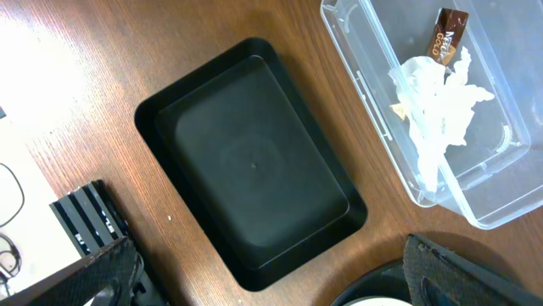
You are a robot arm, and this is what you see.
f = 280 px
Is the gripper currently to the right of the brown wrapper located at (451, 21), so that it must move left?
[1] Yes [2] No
[2] No
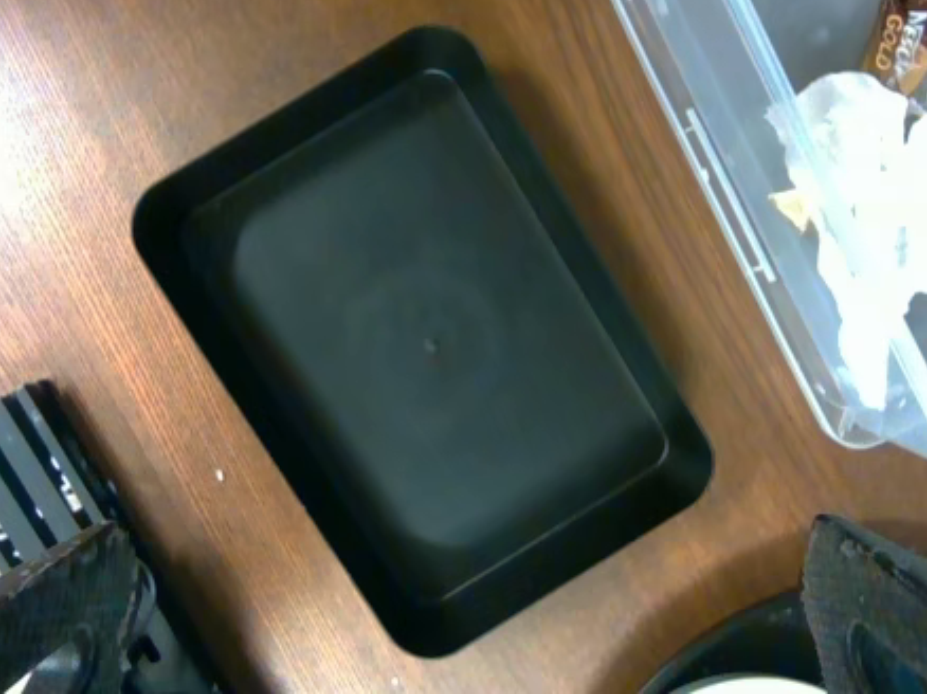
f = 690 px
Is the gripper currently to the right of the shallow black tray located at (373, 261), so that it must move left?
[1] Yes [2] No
[1] Yes
